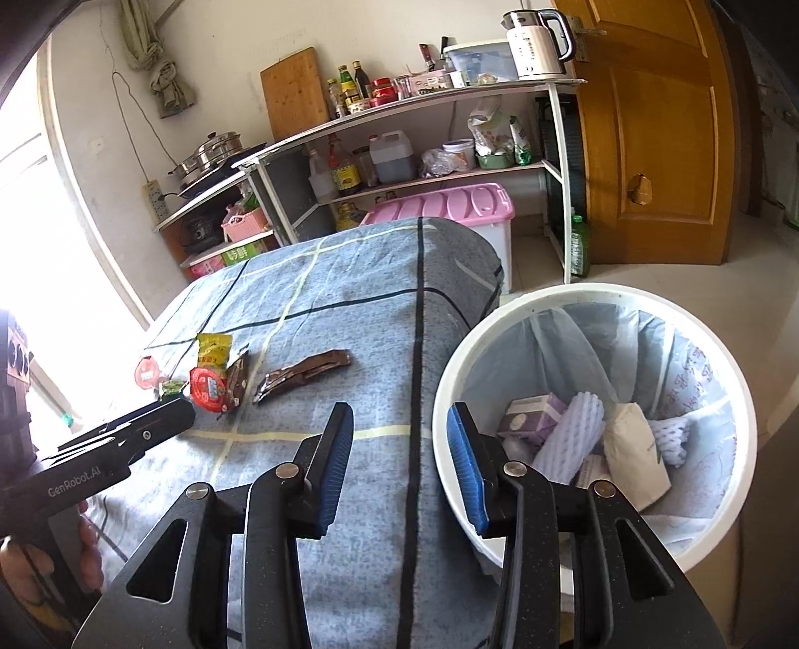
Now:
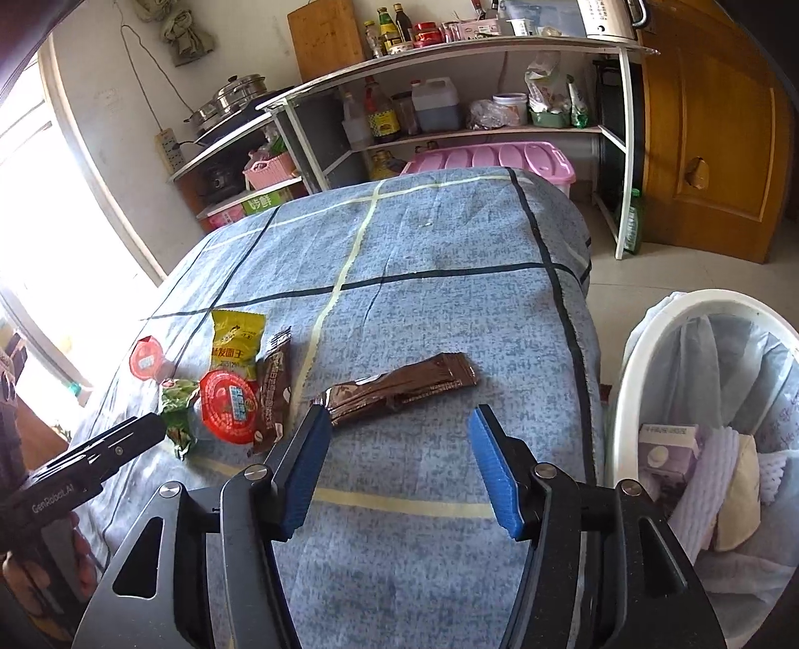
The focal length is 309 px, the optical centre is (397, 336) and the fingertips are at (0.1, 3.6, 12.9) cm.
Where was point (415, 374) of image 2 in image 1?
[313, 361]
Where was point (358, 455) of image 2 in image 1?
[280, 411]
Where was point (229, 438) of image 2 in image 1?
[206, 406]
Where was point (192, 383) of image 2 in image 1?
[183, 381]
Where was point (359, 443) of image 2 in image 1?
[281, 404]
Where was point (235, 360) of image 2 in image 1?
[212, 364]
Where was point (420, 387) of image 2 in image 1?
[315, 367]
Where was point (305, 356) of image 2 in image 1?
[257, 360]
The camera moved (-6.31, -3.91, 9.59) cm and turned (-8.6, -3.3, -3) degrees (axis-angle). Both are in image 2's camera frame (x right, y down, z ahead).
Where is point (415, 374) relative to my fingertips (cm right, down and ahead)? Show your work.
In image 1: (313, 361)
Lens distortion: small
Corrected for the turn = (313, 361) rotated by (8.6, 3.3, 3) degrees = (332, 311)
Disparity in x = 332 − 415 = -83 px
Pixels from centre = 332 − 397 = -65 px
Depth = (focal length × move right − pixels from centre × move ahead) / disparity = (309 × (-6.31) − (-65) × 9.59) / (-83) = (-1949.79 − (-623.35)) / (-83) = -1326.44 / (-83) = 16.0 cm
Right of the camera = (x − centre x) × depth / focal length = (415 − 397) × 16.0 / 309 = 0.9 cm
Down from the camera = (y − centre y) × depth / focal length = (374 − 336) × 16.0 / 309 = 2.0 cm
Offset = (right, down, depth) − fingertips = (0.9, 2.0, 16.0) − (0.1, 3.6, 12.9) = (0.8, -1.6, 3.1) cm
If I closed now, would that point be between the fingertips? no
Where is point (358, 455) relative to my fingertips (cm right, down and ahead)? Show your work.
In image 1: (280, 411)
Lens distortion: small
Corrected for the turn = (280, 411) rotated by (8.6, 3.3, 3) degrees = (300, 357)
Disparity in y = 357 − 455 = -98 px
Pixels from centre = 357 − 336 = 21 px
Depth = (focal length × move down − pixels from centre × move ahead) / disparity = (309 × (-3.91) − 21 × 9.59) / (-98) = (-1208.19 − 201.39) / (-98) = -1409.58 / (-98) = 14.4 cm
Right of the camera ≈ -1.9 cm
Down from the camera ≈ 5.9 cm
Offset = (right, down, depth) − fingertips = (-1.9, 5.9, 14.4) − (0.1, 3.6, 12.9) = (-2.0, 2.3, 1.5) cm
If I closed now, would that point be between the fingertips? no
